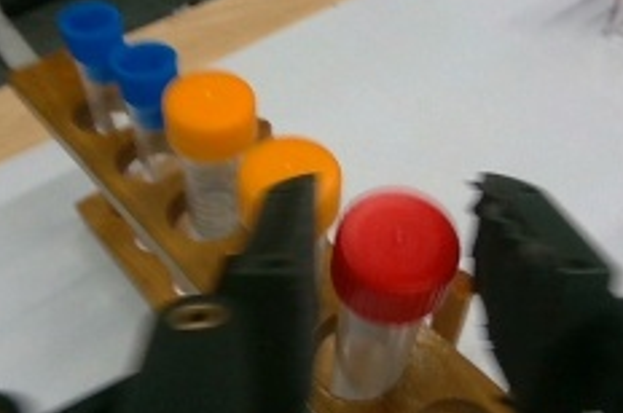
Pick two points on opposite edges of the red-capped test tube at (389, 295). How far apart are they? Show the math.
Physical size ~ 1.5 cm
Edge pixels: (339, 295), (441, 295)
Size in pixels = 441 - 339 = 102 px
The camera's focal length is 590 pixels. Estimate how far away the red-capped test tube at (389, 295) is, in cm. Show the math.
Depth = focal length * physical size / size in pixels = 590 * 1.5 / 102 = 8.7 cm
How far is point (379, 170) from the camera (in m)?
0.29
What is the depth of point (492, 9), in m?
0.40
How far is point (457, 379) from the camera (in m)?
0.13
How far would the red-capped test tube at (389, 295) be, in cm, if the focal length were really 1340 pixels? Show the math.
Depth = focal length * physical size / size in pixels = 1340 * 1.5 / 102 = 19.7 cm
